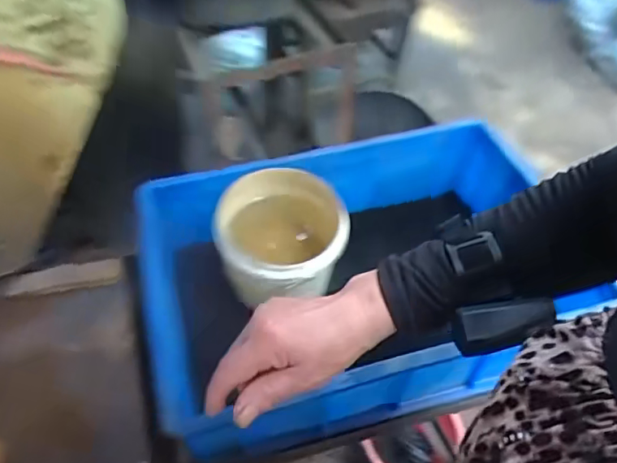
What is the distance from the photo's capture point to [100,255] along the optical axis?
1516 millimetres

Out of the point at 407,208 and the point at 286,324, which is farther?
the point at 407,208

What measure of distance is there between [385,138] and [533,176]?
1.650 meters

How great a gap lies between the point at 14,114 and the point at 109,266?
0.589 m

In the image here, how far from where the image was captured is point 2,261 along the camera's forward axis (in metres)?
1.295

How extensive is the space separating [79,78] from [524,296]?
84.8 centimetres

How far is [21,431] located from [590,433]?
157.9cm

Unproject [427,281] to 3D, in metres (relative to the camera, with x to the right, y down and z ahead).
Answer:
(0.088, 0.037, 0.386)

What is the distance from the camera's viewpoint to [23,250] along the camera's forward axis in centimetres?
131.5

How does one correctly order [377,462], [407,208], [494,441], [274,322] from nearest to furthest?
[494,441] < [274,322] < [407,208] < [377,462]

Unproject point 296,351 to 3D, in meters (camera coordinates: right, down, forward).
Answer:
(-0.008, 0.085, 0.364)

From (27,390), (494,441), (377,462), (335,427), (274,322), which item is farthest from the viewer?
(27,390)

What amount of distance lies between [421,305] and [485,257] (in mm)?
58

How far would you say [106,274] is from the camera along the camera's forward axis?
1466 millimetres

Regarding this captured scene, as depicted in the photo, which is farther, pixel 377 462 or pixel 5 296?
pixel 5 296

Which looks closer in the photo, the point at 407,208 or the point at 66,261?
the point at 407,208

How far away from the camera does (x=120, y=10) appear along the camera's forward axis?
91.6 cm

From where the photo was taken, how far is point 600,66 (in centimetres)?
227.7

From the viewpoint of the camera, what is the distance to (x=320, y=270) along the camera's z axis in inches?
24.01

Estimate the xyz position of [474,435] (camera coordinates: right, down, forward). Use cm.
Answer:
(8.0, 9.9, 25.4)

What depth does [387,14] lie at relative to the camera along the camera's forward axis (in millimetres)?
2481

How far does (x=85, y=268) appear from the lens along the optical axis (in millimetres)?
1433

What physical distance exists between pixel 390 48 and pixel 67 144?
68.30 inches
